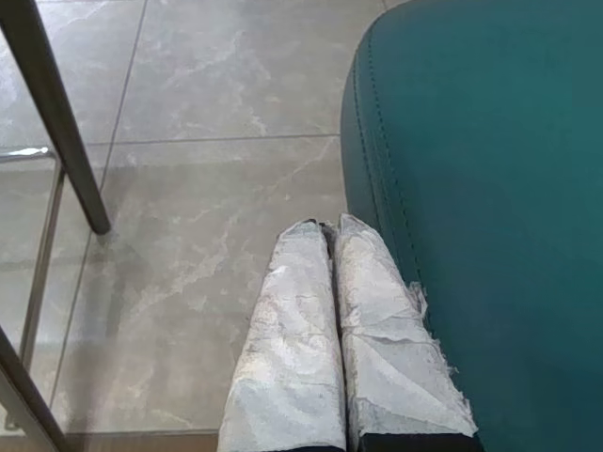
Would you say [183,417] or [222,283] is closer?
[183,417]

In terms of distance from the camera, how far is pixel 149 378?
2.766 feet

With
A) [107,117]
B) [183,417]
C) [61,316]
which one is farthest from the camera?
[107,117]

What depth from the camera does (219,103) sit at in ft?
4.291

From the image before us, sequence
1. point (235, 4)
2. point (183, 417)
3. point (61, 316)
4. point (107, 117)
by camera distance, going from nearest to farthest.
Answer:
1. point (183, 417)
2. point (61, 316)
3. point (107, 117)
4. point (235, 4)

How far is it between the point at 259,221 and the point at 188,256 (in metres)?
0.139

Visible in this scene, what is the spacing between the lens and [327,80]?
1.368 meters

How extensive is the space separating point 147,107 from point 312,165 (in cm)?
39.9

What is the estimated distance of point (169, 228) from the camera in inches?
41.37

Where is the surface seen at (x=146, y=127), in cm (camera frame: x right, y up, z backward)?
(-31.9, 20.1, -125.6)

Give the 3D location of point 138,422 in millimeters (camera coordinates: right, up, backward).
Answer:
(-219, -265, -794)

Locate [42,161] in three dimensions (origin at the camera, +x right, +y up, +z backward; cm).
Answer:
(-50.5, 12.6, -117.8)

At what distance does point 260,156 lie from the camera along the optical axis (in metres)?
1.187

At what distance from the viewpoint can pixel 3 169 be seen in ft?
3.787

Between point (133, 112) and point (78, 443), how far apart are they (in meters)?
0.743

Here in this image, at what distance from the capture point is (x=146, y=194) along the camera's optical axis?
1.109 m

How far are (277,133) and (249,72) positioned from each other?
237 mm

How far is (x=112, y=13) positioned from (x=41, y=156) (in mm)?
650

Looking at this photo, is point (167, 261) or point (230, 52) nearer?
point (167, 261)

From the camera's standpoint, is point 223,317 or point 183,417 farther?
point 223,317

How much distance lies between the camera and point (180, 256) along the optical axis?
1.005 meters

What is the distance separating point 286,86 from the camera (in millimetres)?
1352

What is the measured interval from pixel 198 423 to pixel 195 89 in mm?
793
